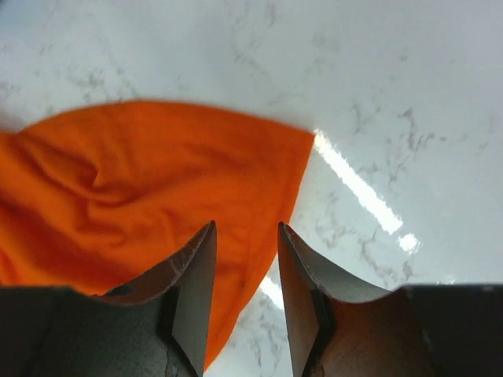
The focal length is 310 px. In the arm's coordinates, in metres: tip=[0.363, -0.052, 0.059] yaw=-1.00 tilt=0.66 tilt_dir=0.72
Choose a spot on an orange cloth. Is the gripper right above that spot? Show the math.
Orange cloth: at (108, 186)
Spot straight below the gripper: (255, 207)
Error right in the picture ≈ -0.092 m
Error up in the picture ≈ 0.014 m
Picture right, in the arm's axes = (cos(yaw), sin(yaw)) = (cos(-1.00), sin(-1.00)) = (0.540, -0.841)
Picture up, in the arm's axes = (-sin(yaw), cos(yaw)) = (0.841, 0.540)
Move = error right × picture right + error up × picture up = -0.092 × (0.540, -0.841) + 0.014 × (0.841, 0.540) = (-0.038, 0.085) m
Goal = tip + move = (0.363, -0.052) + (-0.038, 0.085) = (0.325, 0.033) m
Length of the move = √((-0.038)² + 0.085²) = 0.093 m
Lined up (within 0.02 m)? 0.093 ≥ 0.02, so no
